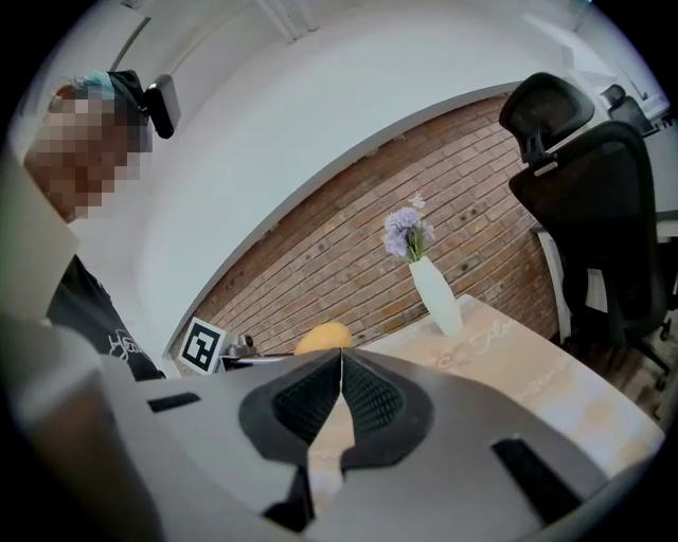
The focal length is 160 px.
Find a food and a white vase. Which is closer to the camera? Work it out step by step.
Food: at (328, 336), depth ≈ 20.5 cm
White vase: at (436, 294), depth ≈ 33.7 cm
Compare the depths: 20.5 < 33.7
Closer to the camera: food
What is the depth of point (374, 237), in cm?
68.8
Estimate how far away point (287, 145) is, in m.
0.609
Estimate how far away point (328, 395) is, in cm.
9.1
